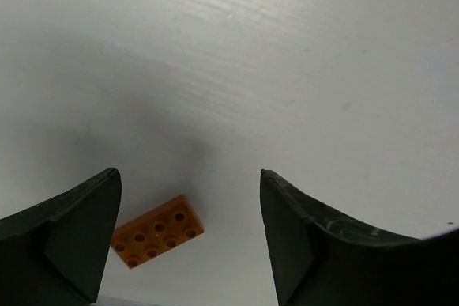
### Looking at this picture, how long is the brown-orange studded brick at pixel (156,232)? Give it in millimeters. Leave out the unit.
63

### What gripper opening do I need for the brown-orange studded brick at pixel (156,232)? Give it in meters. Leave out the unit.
0.032

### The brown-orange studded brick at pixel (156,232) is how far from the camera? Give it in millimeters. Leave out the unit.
217

